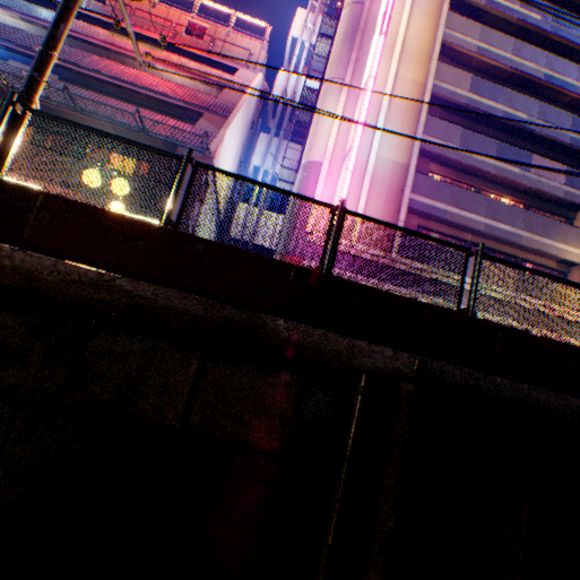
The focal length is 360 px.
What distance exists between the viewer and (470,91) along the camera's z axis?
1836cm

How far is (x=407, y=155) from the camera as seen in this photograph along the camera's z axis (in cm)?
1733

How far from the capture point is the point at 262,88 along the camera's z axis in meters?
24.1

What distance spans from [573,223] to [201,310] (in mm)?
23097

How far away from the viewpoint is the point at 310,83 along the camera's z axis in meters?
23.1

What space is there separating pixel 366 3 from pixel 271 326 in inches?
810

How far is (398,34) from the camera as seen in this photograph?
18.2 m

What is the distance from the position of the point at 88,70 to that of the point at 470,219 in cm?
1887

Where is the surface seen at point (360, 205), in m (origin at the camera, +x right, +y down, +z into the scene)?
(3.15, -3.73, 16.14)

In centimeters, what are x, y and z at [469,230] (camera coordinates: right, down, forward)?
(908, -297, 1797)

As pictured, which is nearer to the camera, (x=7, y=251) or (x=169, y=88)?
(x=7, y=251)

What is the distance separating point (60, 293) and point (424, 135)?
17.9 m

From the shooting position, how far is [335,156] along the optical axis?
16773mm

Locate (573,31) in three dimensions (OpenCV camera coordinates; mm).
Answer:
(15855, -14374, 20134)

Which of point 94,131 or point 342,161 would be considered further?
point 342,161

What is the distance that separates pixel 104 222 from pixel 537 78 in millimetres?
23704

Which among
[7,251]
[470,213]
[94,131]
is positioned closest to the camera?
[7,251]

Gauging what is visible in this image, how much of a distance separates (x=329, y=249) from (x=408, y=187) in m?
13.2

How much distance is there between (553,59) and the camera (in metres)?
19.5

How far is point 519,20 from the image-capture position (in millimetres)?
19759

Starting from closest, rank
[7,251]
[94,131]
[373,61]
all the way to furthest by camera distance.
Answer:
1. [7,251]
2. [94,131]
3. [373,61]

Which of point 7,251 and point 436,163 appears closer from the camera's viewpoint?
point 7,251

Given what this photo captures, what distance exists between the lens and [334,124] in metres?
16.7
